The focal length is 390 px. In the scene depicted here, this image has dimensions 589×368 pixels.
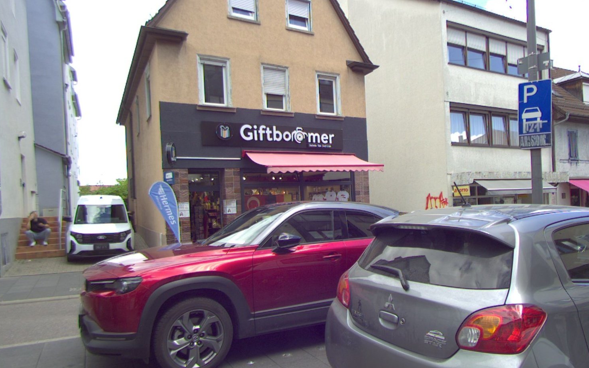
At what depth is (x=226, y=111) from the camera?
12.3 m

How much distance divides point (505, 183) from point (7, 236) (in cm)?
1750

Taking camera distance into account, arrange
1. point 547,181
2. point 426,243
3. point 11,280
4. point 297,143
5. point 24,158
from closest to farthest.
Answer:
point 426,243 < point 11,280 < point 297,143 < point 24,158 < point 547,181

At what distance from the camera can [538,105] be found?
537 cm

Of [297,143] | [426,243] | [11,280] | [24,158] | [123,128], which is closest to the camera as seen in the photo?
[426,243]

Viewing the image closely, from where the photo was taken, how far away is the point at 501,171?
1703cm

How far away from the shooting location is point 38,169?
1787cm

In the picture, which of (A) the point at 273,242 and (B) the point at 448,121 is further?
(B) the point at 448,121

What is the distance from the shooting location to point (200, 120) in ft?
39.2

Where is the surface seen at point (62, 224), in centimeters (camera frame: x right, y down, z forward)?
(-771, 131, 1358)

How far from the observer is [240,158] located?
12.4 metres

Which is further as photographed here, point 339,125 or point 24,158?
point 24,158

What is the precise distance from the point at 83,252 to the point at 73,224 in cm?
81

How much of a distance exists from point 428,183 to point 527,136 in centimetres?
1252

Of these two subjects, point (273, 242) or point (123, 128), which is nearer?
point (273, 242)

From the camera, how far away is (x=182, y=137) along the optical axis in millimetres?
11669

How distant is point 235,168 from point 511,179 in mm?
12128

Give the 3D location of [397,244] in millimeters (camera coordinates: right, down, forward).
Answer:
(692, 388, 2568)

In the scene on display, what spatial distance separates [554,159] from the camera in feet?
67.4

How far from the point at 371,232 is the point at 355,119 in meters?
12.2

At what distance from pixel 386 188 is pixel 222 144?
424 inches

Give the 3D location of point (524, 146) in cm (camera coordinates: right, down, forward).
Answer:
(329, -52, 544)

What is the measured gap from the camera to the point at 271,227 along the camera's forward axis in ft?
13.1
